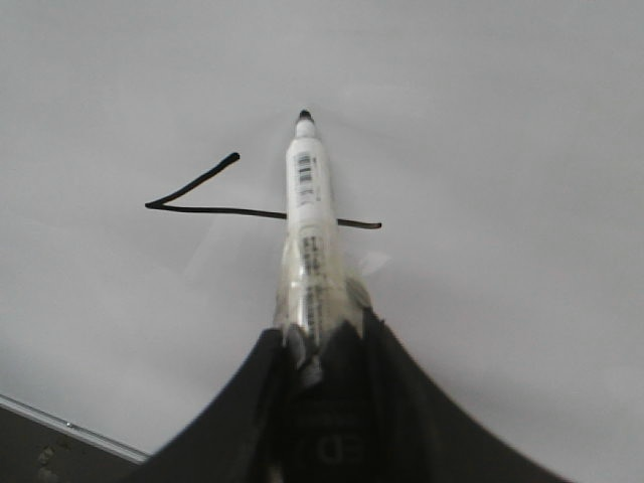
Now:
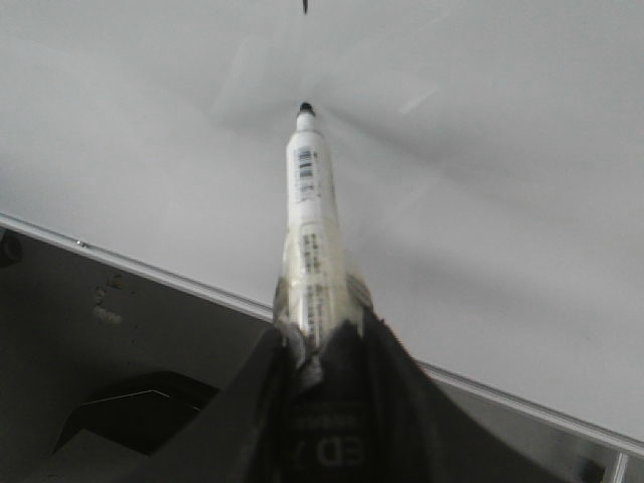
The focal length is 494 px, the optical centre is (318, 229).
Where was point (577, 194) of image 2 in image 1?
hidden
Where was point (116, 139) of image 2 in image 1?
[126, 350]
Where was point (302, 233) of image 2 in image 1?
moved
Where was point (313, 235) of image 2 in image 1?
moved
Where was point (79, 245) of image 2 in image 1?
[67, 426]
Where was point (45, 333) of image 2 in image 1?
out of view
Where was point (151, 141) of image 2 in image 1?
[155, 354]
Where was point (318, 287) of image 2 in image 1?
moved
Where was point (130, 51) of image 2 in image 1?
[153, 299]
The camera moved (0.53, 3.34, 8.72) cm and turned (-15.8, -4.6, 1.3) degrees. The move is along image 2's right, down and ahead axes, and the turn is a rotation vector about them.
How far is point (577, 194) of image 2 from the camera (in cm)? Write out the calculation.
Match in image 1: hidden, so can't triangulate
Depth ≈ 16.7 cm
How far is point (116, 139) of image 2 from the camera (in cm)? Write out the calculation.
Match in image 1: (126, 350)
Lens distortion: small
Without the rotation = (126, 350) rotated by (15.8, 4.6, -1.3) degrees = (176, 214)
Parallax in y = 214 − 139 = 75 px
Pixels from centre = 214 − 229 = -15 px
Depth = (focal length × move down − pixels from centre × move ahead) / parallax = (494 × 3.34 − (-15) × 8.72) / 75 = (1649.96 − (-130.8)) / 75 = 1780.76 / 75 = 23.7 cm
